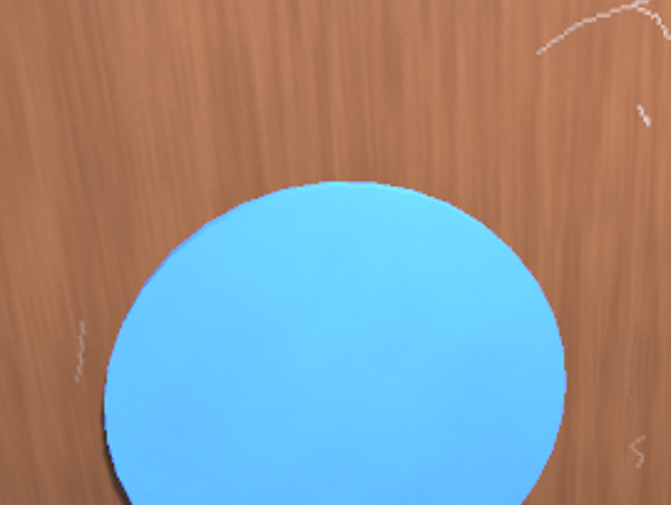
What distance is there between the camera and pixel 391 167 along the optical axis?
6.53 inches

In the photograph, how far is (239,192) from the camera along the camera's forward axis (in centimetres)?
16.5

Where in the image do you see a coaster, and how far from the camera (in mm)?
(331, 381), 175 mm

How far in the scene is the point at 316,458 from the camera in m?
0.180

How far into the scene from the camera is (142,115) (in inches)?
6.27
